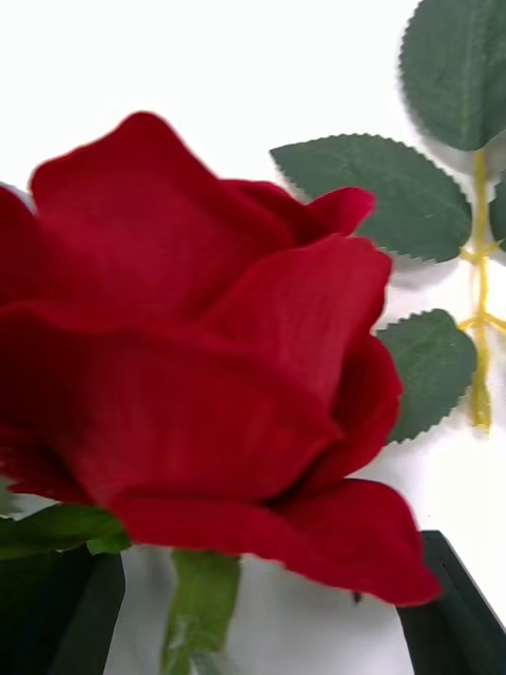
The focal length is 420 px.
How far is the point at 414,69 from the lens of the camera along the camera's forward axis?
0.396 feet

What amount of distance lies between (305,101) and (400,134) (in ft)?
0.098

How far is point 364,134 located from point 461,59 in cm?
3.5

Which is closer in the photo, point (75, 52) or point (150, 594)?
point (150, 594)

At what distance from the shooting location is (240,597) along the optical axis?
0.106m

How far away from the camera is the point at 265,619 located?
10.5cm

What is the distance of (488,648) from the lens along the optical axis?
0.069 meters

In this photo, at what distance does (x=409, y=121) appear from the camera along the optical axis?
4.78 inches

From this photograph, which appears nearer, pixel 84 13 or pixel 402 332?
pixel 402 332

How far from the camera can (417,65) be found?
0.121 meters

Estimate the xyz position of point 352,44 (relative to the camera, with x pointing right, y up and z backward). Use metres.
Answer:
(0.032, 0.091, -0.126)

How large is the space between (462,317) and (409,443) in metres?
0.037

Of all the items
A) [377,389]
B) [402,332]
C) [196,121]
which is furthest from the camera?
[196,121]

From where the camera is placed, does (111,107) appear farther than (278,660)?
Yes

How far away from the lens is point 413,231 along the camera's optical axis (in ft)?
0.362

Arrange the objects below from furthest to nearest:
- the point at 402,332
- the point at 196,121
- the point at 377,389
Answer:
the point at 196,121
the point at 402,332
the point at 377,389

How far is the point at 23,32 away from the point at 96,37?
2.5 centimetres

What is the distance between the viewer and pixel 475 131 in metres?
0.114

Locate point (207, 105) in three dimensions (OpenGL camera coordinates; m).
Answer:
(-0.012, 0.072, -0.126)

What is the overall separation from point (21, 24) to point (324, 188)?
0.376 ft

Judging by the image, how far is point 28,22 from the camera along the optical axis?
13.5cm

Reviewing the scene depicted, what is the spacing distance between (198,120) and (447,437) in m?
0.116

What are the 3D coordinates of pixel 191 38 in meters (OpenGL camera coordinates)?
(-0.018, 0.095, -0.130)
